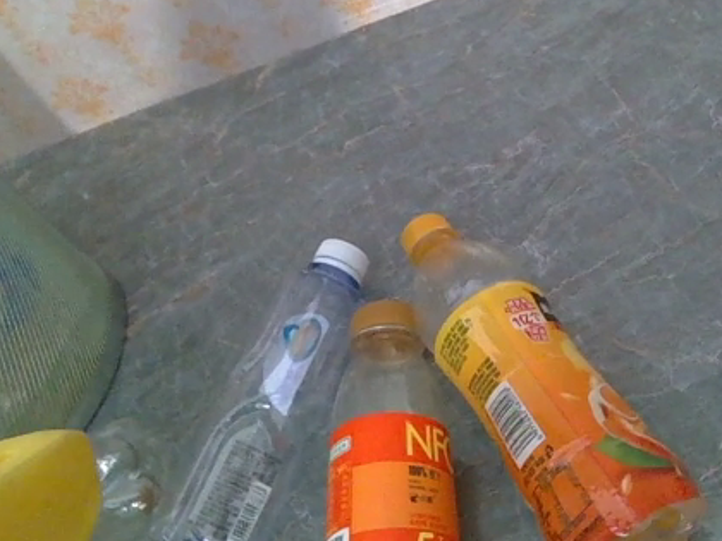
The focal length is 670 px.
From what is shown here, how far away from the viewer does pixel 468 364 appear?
0.310 meters

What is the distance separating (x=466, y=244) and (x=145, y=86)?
1.420 feet

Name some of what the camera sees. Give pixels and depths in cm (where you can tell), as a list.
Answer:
- juice bottle (561, 407): 27.3 cm
- orange-label bottle (394, 493): 28.8 cm
- clear bottle (269, 425)

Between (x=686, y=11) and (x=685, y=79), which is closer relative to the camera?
(x=685, y=79)

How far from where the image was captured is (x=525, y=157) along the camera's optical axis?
0.437m

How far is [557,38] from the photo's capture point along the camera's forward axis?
48.9 centimetres

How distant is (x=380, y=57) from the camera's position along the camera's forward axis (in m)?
0.567

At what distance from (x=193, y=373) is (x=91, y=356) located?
0.068m

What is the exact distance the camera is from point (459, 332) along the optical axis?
12.46 inches

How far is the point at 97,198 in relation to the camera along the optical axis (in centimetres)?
61.7

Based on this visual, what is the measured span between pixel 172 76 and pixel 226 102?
6.7 centimetres

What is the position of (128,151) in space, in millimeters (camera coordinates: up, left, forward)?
(111, 216, 642)

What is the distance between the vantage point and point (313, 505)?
366 mm

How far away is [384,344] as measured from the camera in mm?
359

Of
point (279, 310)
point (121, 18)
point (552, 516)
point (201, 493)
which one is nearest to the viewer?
point (552, 516)

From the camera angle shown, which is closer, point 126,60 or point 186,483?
point 186,483

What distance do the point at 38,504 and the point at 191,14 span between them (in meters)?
0.579

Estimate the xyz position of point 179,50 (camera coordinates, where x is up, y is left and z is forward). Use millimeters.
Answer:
(204, 167, 625)
